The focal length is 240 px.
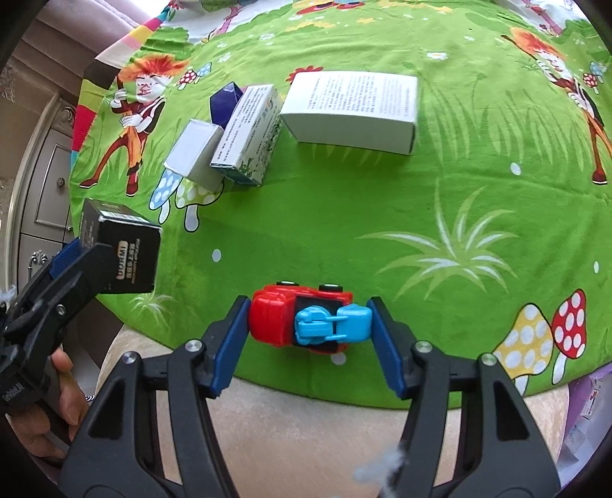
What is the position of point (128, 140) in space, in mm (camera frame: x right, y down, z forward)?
(-255, -138, 237)

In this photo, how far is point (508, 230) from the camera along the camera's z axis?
11.2cm

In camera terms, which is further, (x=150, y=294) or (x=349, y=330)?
(x=150, y=294)

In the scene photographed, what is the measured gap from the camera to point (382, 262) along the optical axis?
0.442 feet

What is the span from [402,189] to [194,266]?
16.4cm

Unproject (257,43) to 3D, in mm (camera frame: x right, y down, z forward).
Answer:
(-65, -245, 216)

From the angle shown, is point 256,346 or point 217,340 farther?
point 256,346

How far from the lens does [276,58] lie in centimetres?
19.7

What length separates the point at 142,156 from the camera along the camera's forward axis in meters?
0.237

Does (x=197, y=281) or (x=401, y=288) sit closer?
(x=401, y=288)

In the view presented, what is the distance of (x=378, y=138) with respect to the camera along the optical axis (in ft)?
0.435

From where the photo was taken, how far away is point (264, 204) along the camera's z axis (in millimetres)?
164

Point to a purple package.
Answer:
(589, 402)

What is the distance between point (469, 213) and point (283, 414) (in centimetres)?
17.3

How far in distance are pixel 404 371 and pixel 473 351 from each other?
8.4cm

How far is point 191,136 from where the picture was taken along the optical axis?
0.480 ft

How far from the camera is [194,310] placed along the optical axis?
16.8 centimetres

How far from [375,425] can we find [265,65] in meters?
0.324

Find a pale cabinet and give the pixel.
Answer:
[41, 184]
